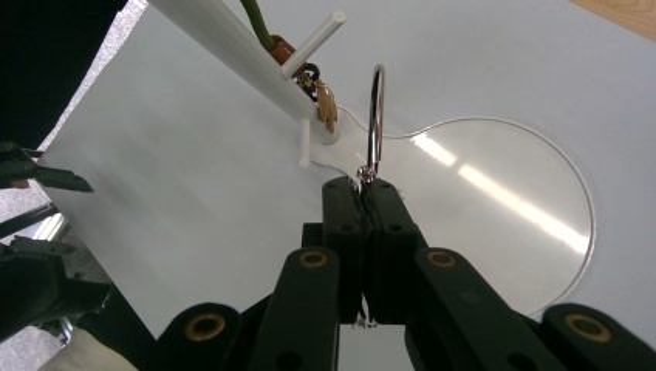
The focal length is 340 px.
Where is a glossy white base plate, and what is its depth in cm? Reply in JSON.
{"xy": [486, 181], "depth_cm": 27.2}
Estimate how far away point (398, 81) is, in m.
0.32
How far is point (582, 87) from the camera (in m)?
0.27
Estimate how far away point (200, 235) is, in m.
0.36
